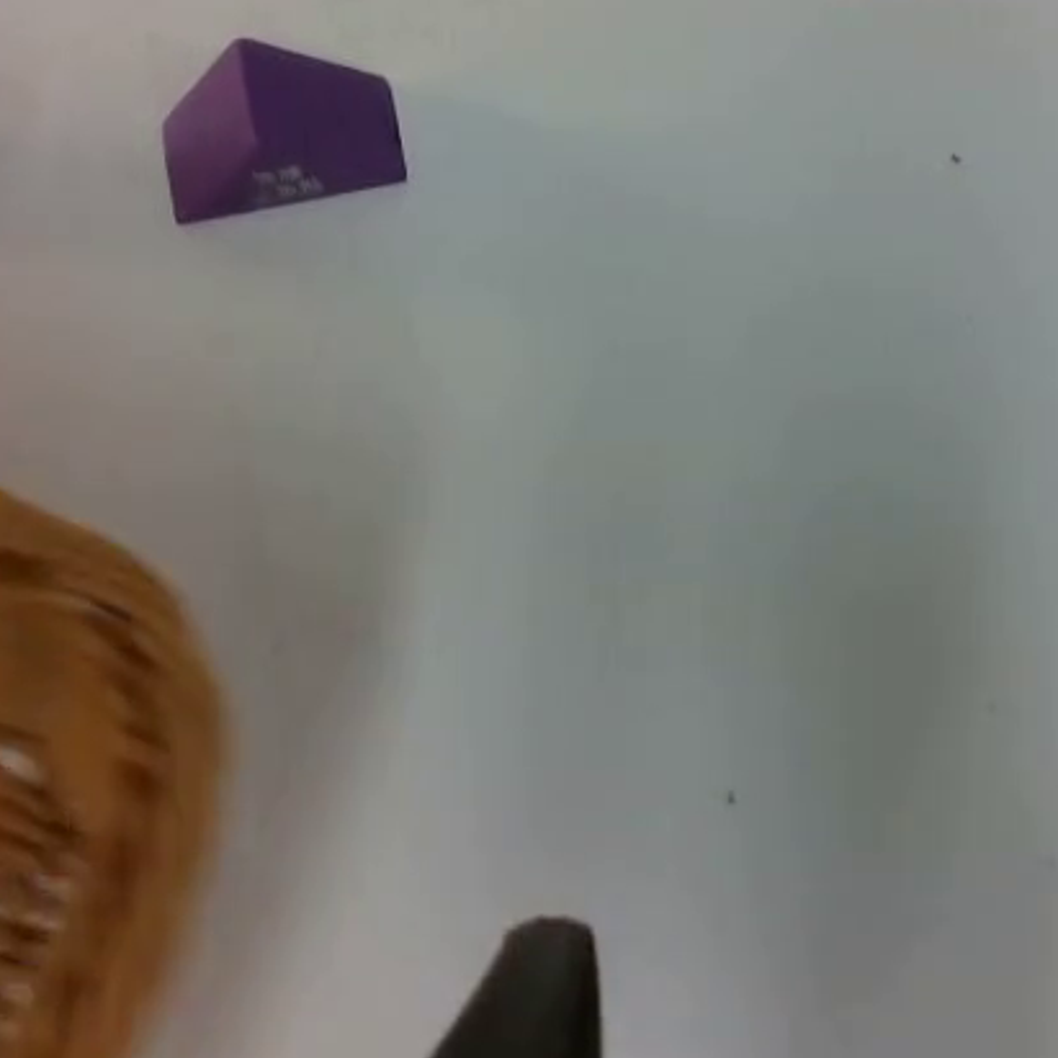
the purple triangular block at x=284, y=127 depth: 37.0 centimeters.
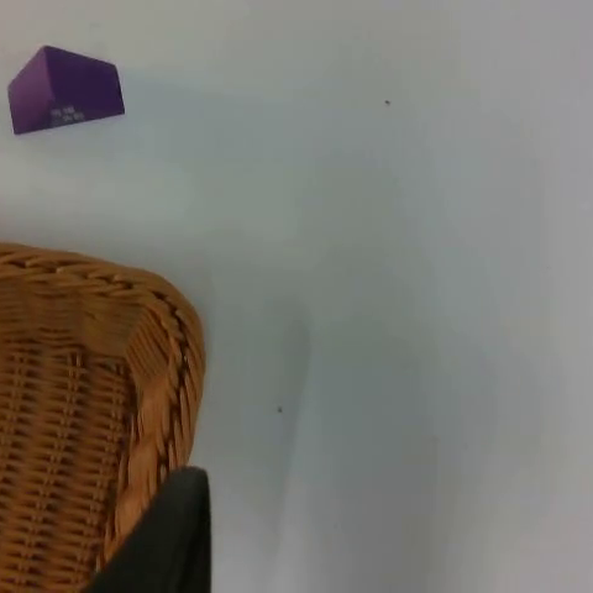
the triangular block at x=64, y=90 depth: 37.1 centimeters.
